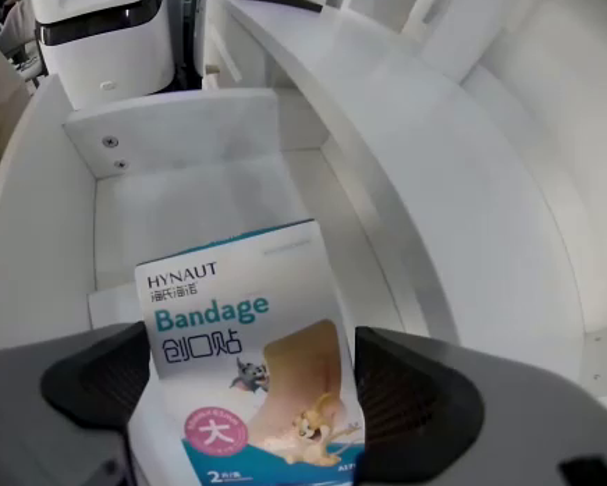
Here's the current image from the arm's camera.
- Which is nearer in depth, the spot at pixel column 362, row 403 or the spot at pixel column 258, row 103?
- the spot at pixel column 362, row 403
- Is a bandage packet visible? Yes or no?
- yes
- How far is the spot at pixel column 259, row 357 from the spot at pixel column 139, row 77 in cm?
- 112.0 centimeters
